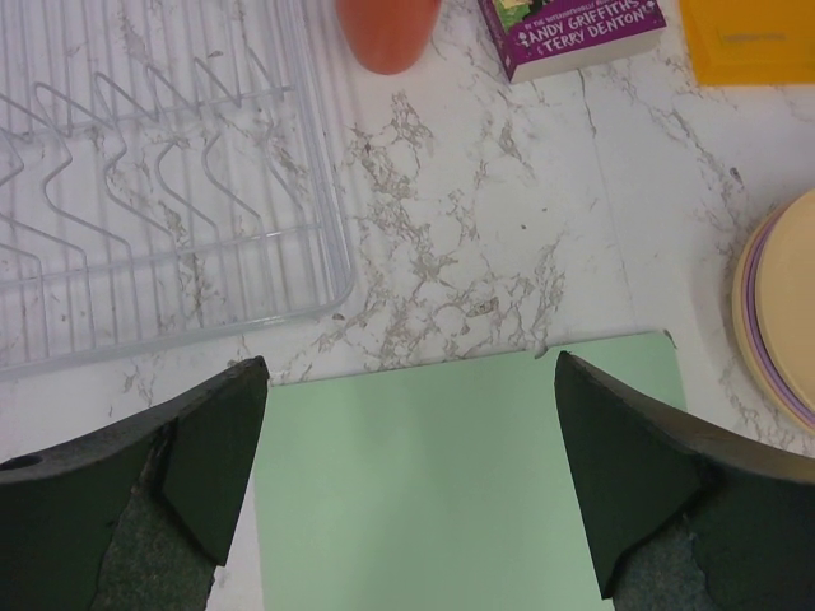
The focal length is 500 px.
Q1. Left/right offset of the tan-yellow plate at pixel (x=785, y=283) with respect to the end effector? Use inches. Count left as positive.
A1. -11.2

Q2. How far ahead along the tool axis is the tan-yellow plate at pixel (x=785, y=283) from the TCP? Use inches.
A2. 6.8

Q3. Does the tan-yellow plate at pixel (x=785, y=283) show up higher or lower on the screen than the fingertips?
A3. higher

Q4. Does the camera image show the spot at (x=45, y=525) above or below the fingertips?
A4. below

